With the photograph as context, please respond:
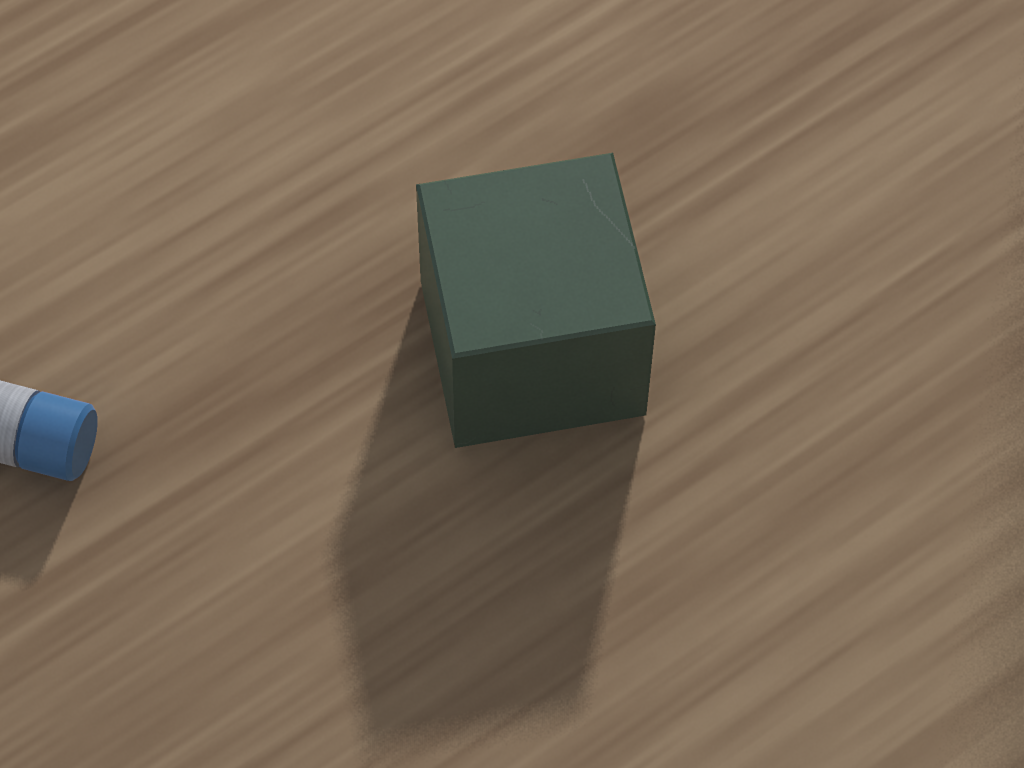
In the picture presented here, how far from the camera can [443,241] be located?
1.803ft

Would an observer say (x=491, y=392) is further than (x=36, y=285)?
No

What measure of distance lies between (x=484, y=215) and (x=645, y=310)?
3.8 centimetres

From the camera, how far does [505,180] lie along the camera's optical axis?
1.825 ft

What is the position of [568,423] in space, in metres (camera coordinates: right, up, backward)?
(0.012, -0.008, -0.573)

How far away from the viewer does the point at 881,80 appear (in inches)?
24.29

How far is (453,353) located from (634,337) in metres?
0.036

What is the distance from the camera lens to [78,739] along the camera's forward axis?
1.783 ft

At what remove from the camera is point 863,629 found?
55.5 centimetres

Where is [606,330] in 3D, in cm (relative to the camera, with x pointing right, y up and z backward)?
(1.9, 1.0, -54.1)

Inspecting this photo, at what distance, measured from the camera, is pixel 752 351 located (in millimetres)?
585

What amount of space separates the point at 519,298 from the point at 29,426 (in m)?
0.103

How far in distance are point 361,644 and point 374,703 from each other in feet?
0.042

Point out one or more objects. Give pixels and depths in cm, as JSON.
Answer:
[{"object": "block", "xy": [535, 299], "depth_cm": 54.4}]

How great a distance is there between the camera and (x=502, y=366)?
1.788 feet

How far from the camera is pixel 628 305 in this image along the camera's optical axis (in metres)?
0.543
